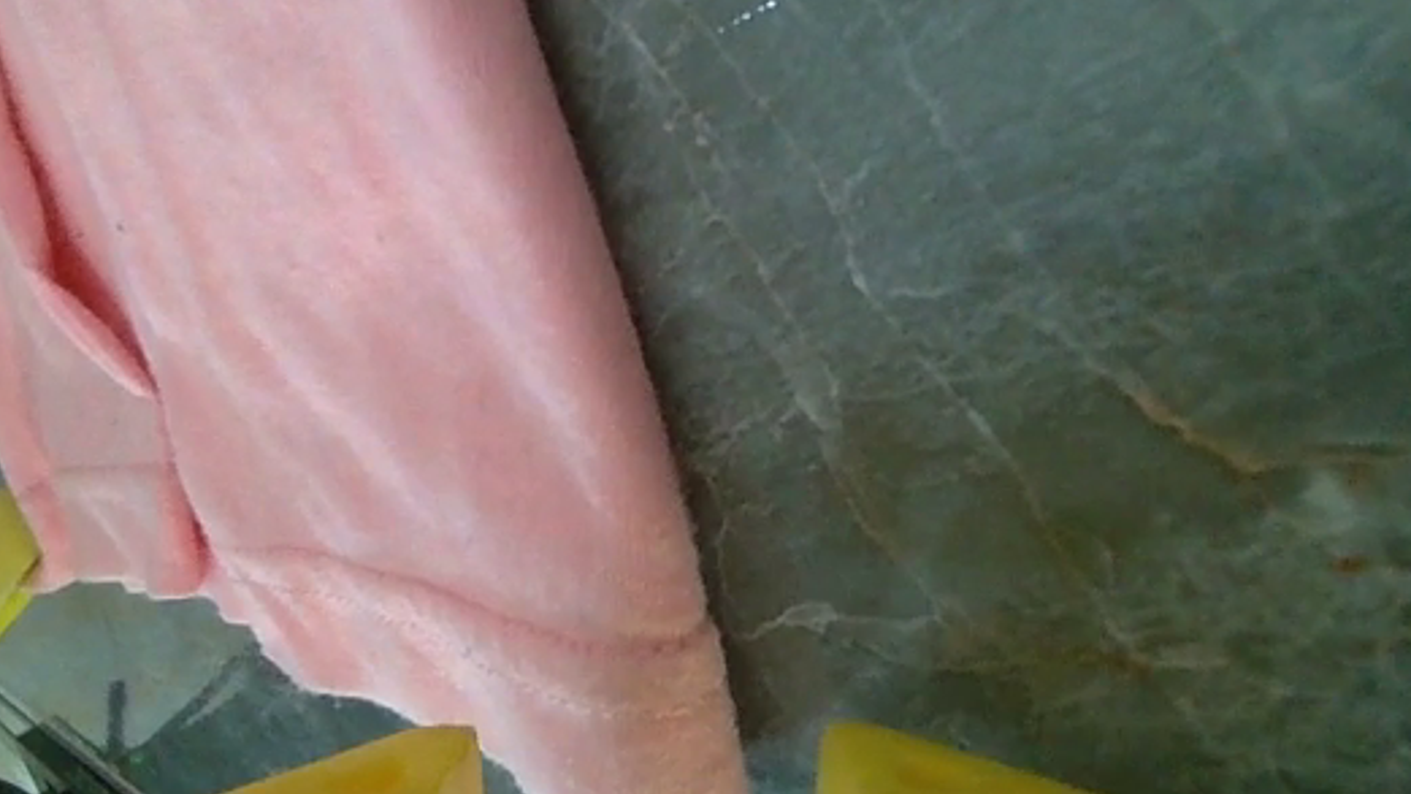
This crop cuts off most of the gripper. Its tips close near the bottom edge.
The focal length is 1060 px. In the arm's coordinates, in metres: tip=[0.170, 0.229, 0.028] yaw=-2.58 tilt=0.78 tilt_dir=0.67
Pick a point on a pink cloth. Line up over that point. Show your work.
Pink cloth: pixel (161, 4)
Going straight down, the gripper lands at: (714, 717)
Gap right in the picture ~ -0.086 m
Gap up in the picture ~ 0.053 m
Picture right, in the arm's axes = (cos(yaw), sin(yaw)) = (cos(-2.58), sin(-2.58)) = (-0.846, -0.533)
Picture up, in the arm's axes = (-sin(yaw), cos(yaw)) = (0.533, -0.846)
Move = gap right * picture right + gap up * picture up = -0.086 * (-0.846, -0.533) + 0.053 * (0.533, -0.846) = (0.101, 0.001) m
Goal = tip + move = (0.170, 0.229) + (0.101, 0.001) = (0.271, 0.230) m
Distance to move = sqrt(0.101**2 + 0.001**2) = 0.101 m
Lined up already (within 0.02 m)? 0.101 >= 0.02, so no
